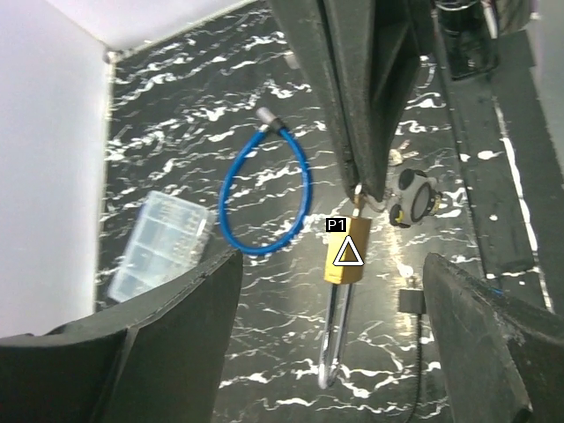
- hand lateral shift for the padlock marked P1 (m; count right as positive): 0.007
